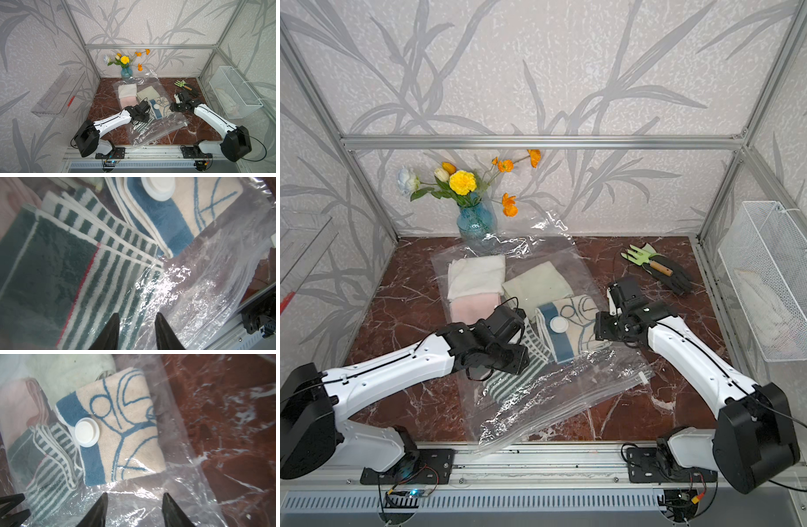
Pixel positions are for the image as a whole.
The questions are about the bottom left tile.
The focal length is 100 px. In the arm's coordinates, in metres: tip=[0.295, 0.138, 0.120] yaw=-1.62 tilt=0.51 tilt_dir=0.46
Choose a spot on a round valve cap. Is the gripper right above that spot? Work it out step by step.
Round valve cap: pixel (86, 431)
Spot straight below the gripper: (146, 473)
Error right in the picture ~ -0.093 m
Error up in the picture ~ 0.062 m
Picture right, in the arm's axes = (cos(yaw), sin(yaw)) = (cos(-1.62), sin(-1.62)) = (-0.049, -0.999)
Picture up, in the arm's axes = (-sin(yaw), cos(yaw)) = (0.999, -0.049)
Move = error right * picture right + error up * picture up = -0.093 * (-0.049, -0.999) + 0.062 * (0.999, -0.049) = (0.066, 0.090) m
New position = tip + move = (0.295, 0.138) + (0.066, 0.090) = (0.361, 0.228) m
Distance to move = sqrt(0.066**2 + 0.090**2) = 0.112 m
Lined up (within 0.02 m)? 0.112 >= 0.02, so no
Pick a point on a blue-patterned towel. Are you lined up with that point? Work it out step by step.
Blue-patterned towel: pixel (126, 429)
Spot straight below the gripper: (146, 473)
Error right in the picture ~ -0.031 m
Error up in the picture ~ 0.067 m
Picture right, in the arm's axes = (cos(yaw), sin(yaw)) = (cos(-1.62), sin(-1.62)) = (-0.049, -0.999)
Picture up, in the arm's axes = (-sin(yaw), cos(yaw)) = (0.999, -0.049)
Move = error right * picture right + error up * picture up = -0.031 * (-0.049, -0.999) + 0.067 * (0.999, -0.049) = (0.068, 0.028) m
New position = tip + move = (0.295, 0.138) + (0.068, 0.028) = (0.363, 0.166) m
Distance to move = sqrt(0.068**2 + 0.028**2) = 0.074 m
Lined up (within 0.02 m)? 0.074 >= 0.02, so no
